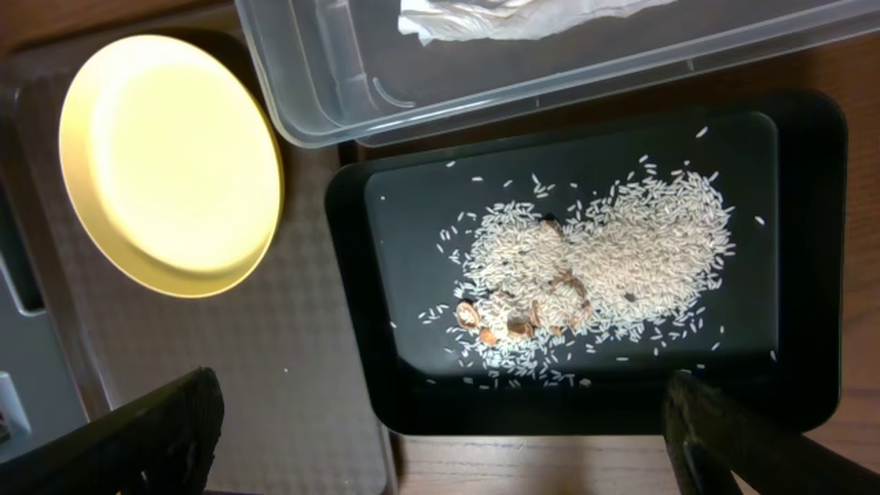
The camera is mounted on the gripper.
Is the white napkin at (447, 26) within 3 centimeters of the gripper's line of approach?
Answer: Nope.
Does the end effector need a leftward or rightward shift to align with the plate at (169, 150)?
Answer: Left.
How much up-down offset separates the black tray at (774, 142) from the TCP's approach line in the tool frame?
Answer: 2.1 centimeters up.
how much further forward from the gripper tips to the white napkin
Answer: 20.3 centimeters.
The black tray at (774, 142) sideways from the fingers: how far?
Answer: 18.7 centimeters to the right.
